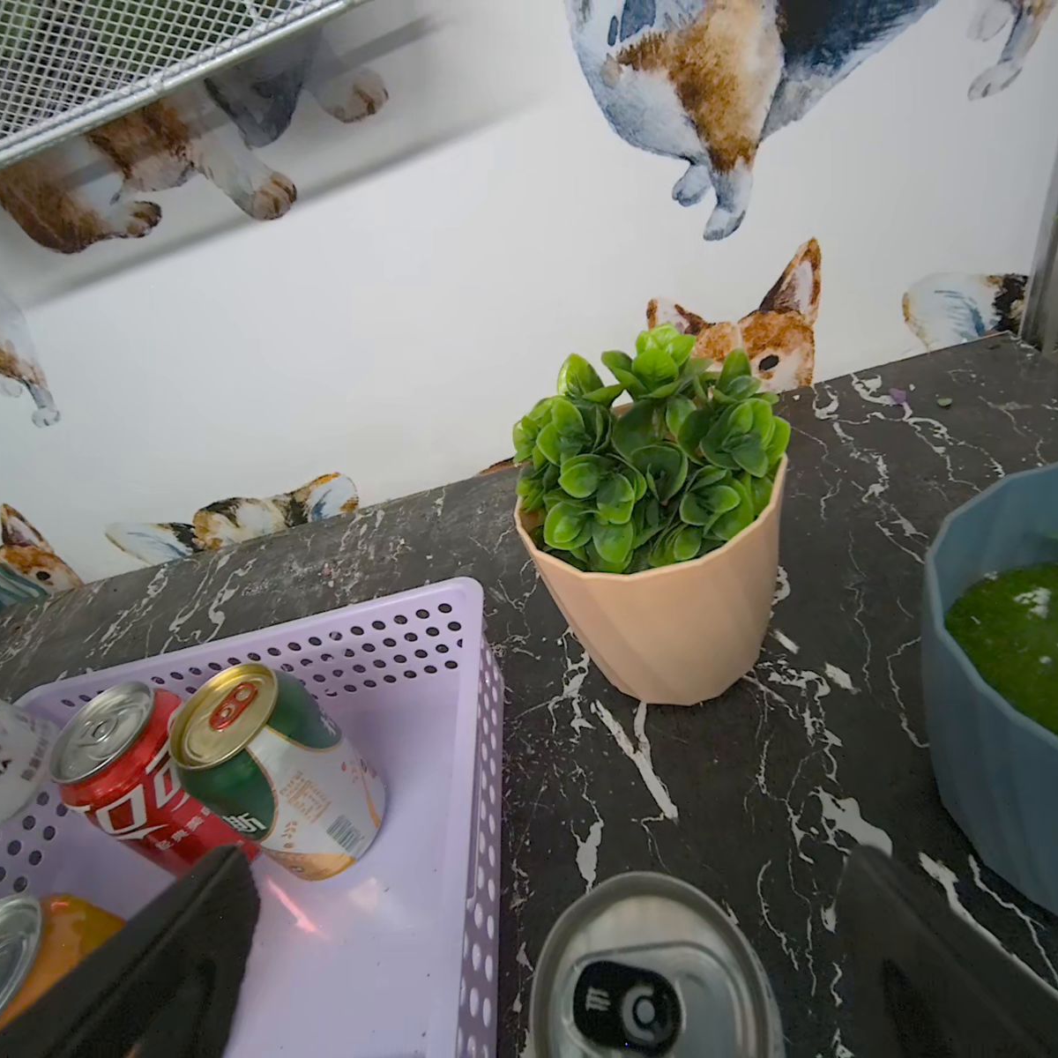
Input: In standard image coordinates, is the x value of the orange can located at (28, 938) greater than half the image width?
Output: No
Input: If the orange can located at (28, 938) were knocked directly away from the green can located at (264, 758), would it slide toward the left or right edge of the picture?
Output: Left
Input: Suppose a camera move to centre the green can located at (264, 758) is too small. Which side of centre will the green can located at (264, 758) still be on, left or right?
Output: Left
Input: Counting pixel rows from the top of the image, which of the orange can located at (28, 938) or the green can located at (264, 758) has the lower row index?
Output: The green can
